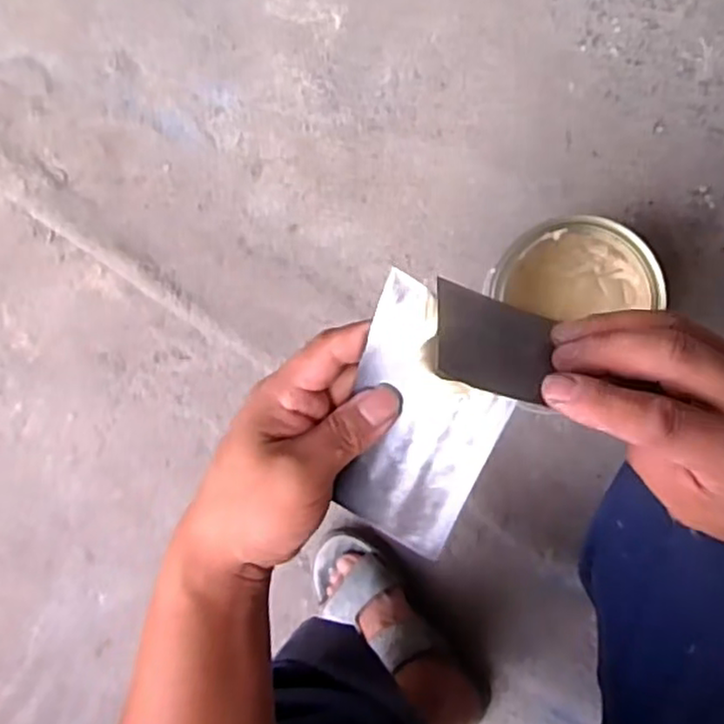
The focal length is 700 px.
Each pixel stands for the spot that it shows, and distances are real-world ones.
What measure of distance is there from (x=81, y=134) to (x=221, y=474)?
2.549ft

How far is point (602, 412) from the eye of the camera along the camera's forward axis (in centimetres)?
25.4

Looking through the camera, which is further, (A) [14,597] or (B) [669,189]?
(A) [14,597]

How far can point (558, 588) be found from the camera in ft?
2.46

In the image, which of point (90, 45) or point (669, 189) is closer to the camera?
point (669, 189)

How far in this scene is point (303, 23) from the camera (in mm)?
893

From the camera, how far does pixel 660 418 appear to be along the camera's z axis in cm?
24.6

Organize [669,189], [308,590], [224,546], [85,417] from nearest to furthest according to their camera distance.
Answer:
[224,546] < [669,189] < [308,590] < [85,417]

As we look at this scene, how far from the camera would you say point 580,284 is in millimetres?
759

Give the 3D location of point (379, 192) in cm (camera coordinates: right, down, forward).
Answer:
(2.5, -20.5, 85.2)

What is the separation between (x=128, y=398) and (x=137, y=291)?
5.30 inches

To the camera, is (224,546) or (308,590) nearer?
(224,546)

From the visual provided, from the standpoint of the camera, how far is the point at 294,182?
2.907 feet

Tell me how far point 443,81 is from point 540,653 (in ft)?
2.23

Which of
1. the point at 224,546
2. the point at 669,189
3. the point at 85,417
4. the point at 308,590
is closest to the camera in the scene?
the point at 224,546

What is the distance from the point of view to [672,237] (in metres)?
0.76

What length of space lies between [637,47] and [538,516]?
55.3 centimetres

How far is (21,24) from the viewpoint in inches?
39.31

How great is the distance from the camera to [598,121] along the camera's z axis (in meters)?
0.79

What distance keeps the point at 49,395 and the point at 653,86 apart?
83.7cm

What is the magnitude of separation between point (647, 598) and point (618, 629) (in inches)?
1.46

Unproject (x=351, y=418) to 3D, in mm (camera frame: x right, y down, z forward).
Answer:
(-3, 27, 330)

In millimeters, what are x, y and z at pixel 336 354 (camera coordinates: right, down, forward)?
(-10, -3, 324)
